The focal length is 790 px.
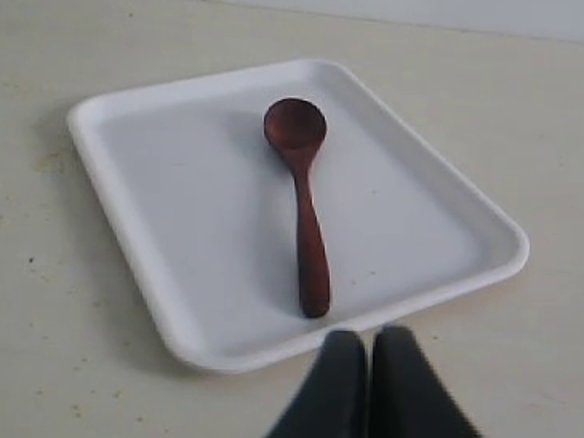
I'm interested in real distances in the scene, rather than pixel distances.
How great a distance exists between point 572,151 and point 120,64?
330 millimetres

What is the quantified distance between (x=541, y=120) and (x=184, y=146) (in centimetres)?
24.7

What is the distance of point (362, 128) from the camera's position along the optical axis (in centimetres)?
52.6

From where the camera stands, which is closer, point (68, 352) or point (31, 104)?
point (68, 352)

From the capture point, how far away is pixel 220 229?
437mm

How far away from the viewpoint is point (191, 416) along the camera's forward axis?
34.1 centimetres

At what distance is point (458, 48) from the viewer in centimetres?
63.2

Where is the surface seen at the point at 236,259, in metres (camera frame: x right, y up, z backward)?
(-0.029, -0.021, -0.417)

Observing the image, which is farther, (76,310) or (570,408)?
(76,310)

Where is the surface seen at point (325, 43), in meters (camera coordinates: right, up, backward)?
(0.027, 0.141, -0.630)

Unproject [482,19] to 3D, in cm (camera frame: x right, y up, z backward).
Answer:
(16.0, 16.8, -64.6)

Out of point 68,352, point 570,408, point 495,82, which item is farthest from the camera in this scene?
point 495,82

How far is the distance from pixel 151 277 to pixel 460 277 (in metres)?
0.157

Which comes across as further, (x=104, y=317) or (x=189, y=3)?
(x=189, y=3)

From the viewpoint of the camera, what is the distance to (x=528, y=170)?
49.2 cm

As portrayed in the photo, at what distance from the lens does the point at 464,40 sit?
2.111 feet

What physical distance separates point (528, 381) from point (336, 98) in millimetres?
268

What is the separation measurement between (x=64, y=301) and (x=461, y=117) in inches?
11.48

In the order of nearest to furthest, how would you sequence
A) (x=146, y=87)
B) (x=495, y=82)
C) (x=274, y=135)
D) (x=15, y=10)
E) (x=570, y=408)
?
(x=570, y=408)
(x=274, y=135)
(x=146, y=87)
(x=495, y=82)
(x=15, y=10)

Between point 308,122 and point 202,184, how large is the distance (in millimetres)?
82

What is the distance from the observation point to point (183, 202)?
45.6cm

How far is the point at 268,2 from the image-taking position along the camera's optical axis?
2.230 feet

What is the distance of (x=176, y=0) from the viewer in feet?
2.268
